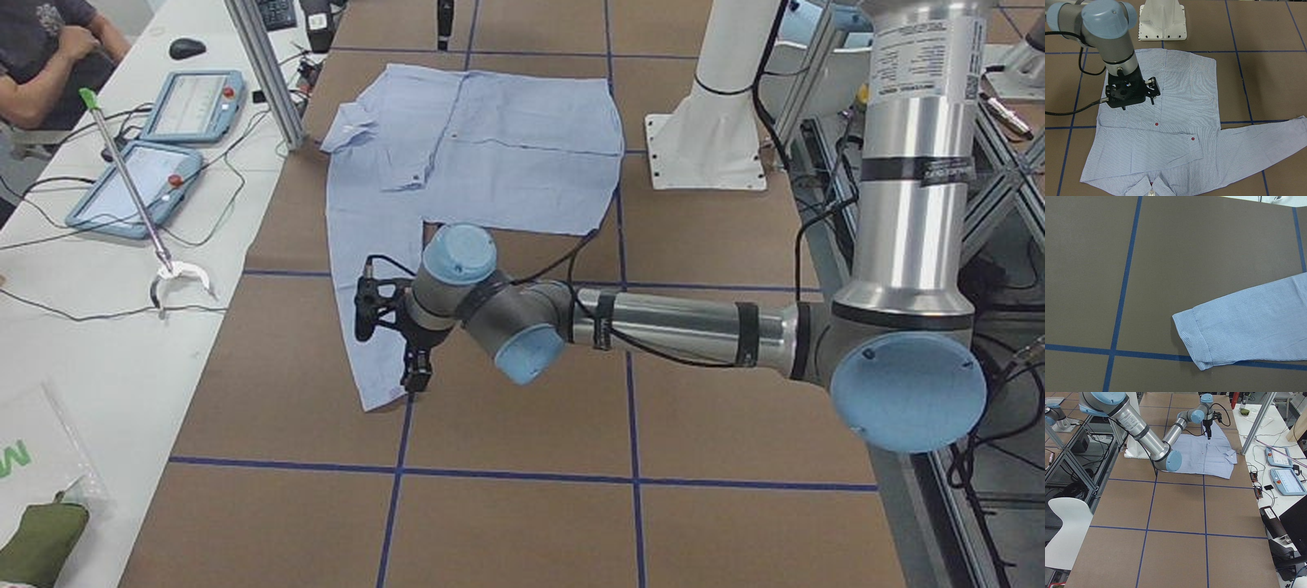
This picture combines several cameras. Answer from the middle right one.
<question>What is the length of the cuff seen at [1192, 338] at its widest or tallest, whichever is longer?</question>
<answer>4.4 inches</answer>
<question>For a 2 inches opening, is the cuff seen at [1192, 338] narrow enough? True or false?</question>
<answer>True</answer>
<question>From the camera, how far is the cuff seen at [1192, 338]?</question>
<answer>13.9 inches</answer>
